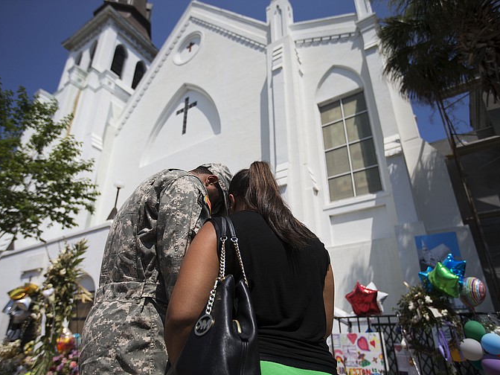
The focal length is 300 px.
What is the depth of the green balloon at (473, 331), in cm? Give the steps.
Opposite edges: (463, 330), (486, 330)
True size ~ 30.6 cm
Size in pixels = 486 - 463 = 23 px
Distance = focal length * true size / size in pixels = 300 * 30.6 / 23 = 399.1 cm
